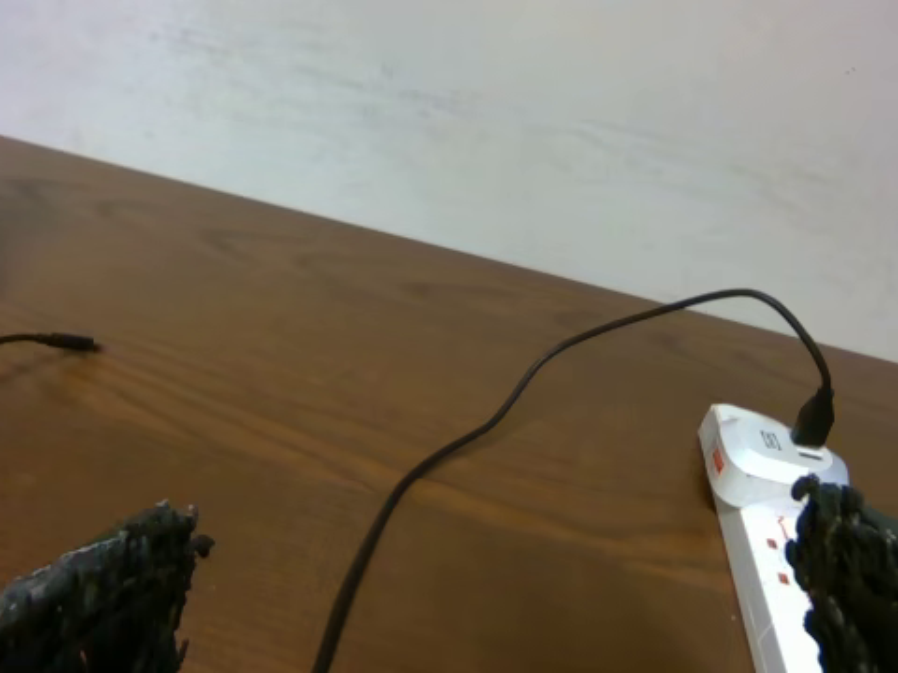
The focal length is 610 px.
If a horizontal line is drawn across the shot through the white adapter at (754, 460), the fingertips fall below it.
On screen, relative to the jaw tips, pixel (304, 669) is lower.
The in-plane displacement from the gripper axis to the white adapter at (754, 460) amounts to 14.9 cm to the right and 12.8 cm down.
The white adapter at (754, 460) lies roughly 27.9 cm from the fingertips.
